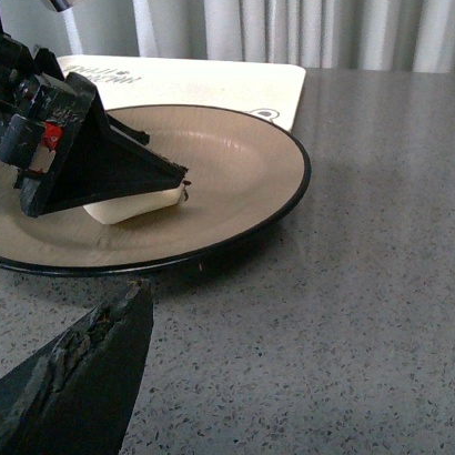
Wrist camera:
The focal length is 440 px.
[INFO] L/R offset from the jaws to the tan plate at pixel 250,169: left: 0.036 m
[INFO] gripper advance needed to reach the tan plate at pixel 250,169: 0.216 m
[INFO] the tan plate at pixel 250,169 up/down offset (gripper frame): down: 0.078 m
